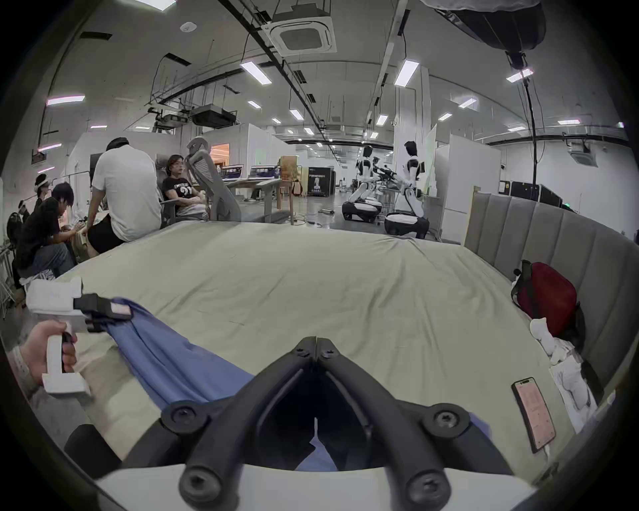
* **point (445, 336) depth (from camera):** 32 cm.
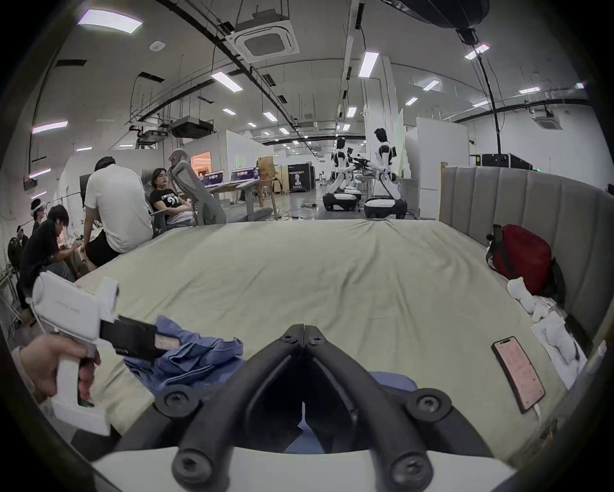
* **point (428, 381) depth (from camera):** 18 cm.
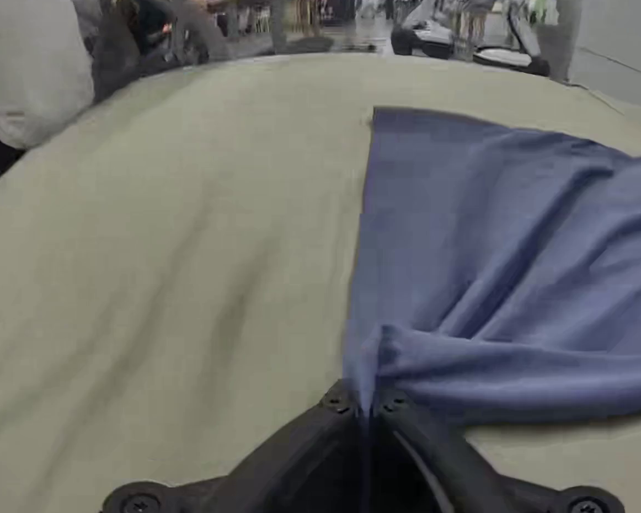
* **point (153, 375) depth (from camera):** 16 cm.
